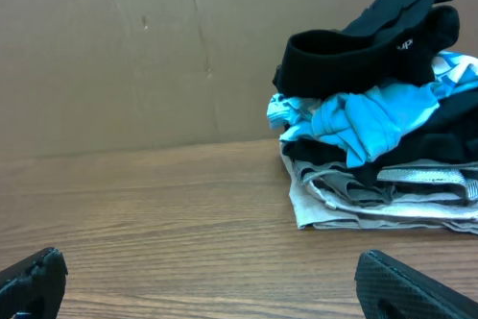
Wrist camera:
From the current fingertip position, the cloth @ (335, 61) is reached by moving 0.116 m to the right, 0.027 m up and 0.229 m forward.
